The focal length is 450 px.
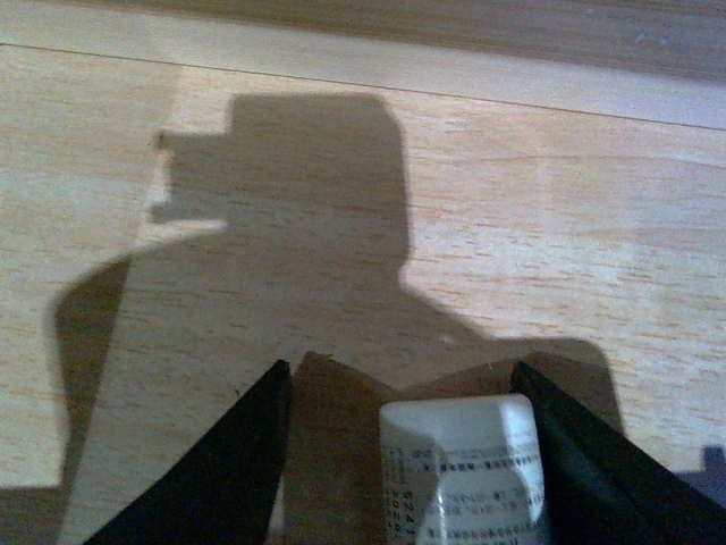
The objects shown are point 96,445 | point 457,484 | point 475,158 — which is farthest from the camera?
point 475,158

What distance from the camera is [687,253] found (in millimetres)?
114

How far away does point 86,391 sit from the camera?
0.102 metres

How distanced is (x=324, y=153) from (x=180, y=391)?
2.70 inches

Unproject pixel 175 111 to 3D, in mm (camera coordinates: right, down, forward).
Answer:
(-51, -45, 122)

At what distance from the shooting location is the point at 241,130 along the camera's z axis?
0.395 feet

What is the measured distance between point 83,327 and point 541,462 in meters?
0.106

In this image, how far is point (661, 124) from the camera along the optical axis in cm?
12.3

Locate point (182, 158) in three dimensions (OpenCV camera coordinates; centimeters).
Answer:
(-4.8, -3.1, 11.8)

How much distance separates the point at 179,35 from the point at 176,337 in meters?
0.077

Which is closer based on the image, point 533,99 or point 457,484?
point 457,484

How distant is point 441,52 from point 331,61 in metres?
0.029

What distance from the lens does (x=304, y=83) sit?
0.124m

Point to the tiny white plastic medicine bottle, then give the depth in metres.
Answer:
(463, 460), 0.077 metres

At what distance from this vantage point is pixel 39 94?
0.122 m

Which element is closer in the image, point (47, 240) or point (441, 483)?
point (441, 483)

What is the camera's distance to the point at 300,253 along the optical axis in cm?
11.2

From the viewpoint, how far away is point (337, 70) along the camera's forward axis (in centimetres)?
12.1
